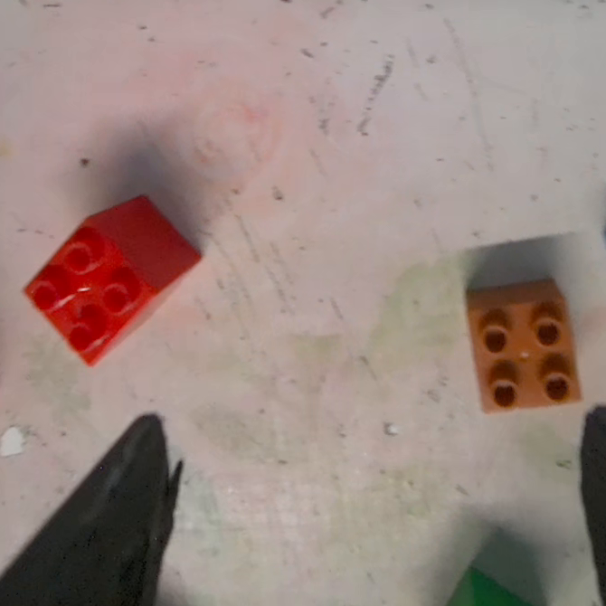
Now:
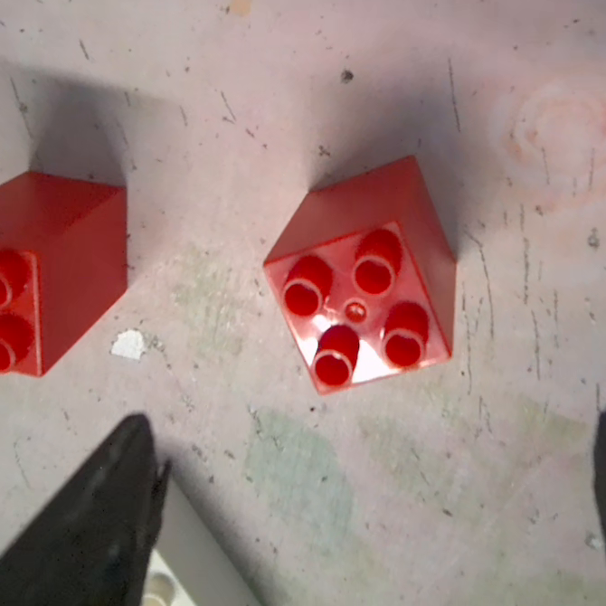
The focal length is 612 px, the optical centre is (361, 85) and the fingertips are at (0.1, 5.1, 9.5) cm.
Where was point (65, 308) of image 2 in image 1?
out of view
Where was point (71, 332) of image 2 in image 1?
out of view
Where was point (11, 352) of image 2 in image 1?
out of view
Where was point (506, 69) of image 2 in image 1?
[174, 110]
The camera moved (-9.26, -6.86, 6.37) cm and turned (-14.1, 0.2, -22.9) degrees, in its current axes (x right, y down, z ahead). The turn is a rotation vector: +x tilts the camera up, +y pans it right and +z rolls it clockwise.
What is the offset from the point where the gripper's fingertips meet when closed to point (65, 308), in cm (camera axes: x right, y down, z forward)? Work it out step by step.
In image 1: out of view, so can't triangulate
Depth by eye ≈ 15.5 cm
Right of the camera ≈ -7.5 cm
Down from the camera ≈ 5.3 cm
Offset = (right, down, depth) - fingertips = (-7.5, 5.3, 15.5) - (0.1, 5.1, 9.5) = (-7.6, 0.2, 6.0) cm
Between the fingers? no
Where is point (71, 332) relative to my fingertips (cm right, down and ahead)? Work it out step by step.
In image 1: out of view, so can't triangulate
Depth by eye ≈ 15.9 cm
Right of the camera ≈ -7.6 cm
Down from the camera ≈ 6.0 cm
Offset = (right, down, depth) - fingertips = (-7.6, 6.0, 15.9) - (0.1, 5.1, 9.5) = (-7.7, 0.9, 6.4) cm
Between the fingers? no
